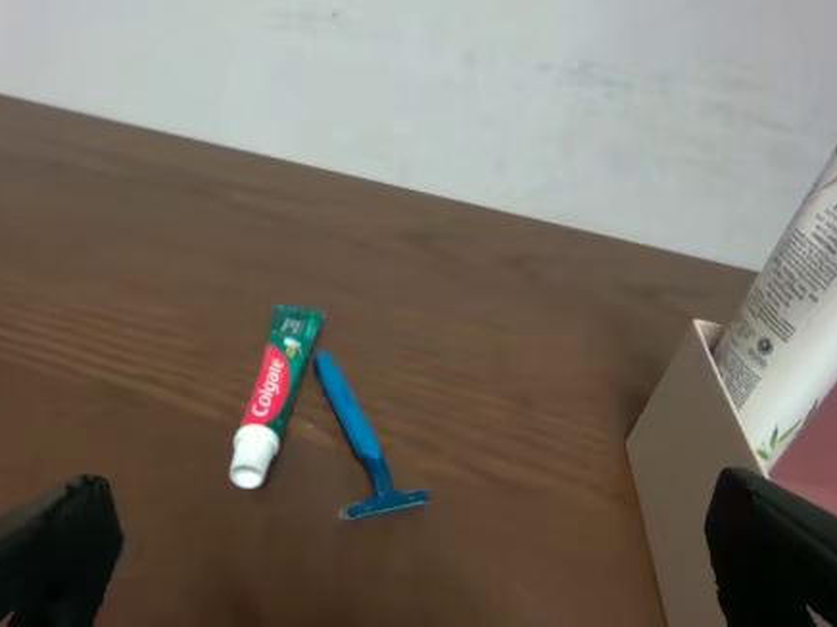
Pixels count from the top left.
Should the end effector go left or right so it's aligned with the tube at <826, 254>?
Relative to the end effector, the tube at <826, 254> falls on the right.
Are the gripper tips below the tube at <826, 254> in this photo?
Yes.
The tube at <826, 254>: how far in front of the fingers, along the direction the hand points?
Measured along the approach axis, the fingertips are short of the tube at <826, 254> by 16 centimeters.
